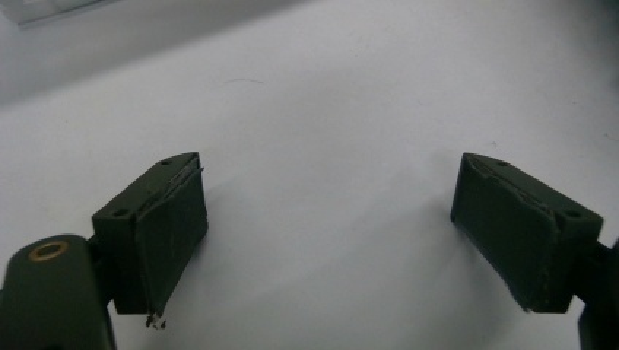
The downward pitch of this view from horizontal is 64°.
